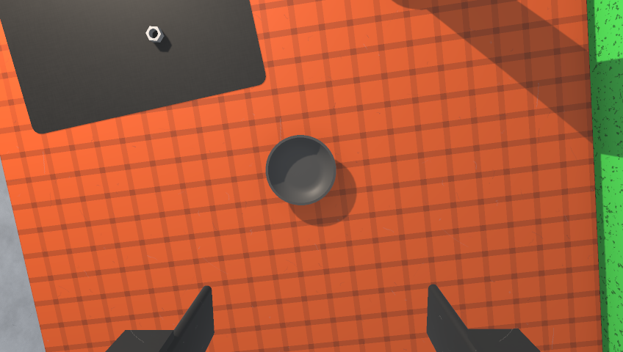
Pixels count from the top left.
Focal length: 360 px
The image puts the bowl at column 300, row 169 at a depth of 0.439 metres.
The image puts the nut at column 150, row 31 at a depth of 0.426 metres.
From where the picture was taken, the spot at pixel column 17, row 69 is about 0.443 metres away.
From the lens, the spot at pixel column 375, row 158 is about 0.437 metres away.
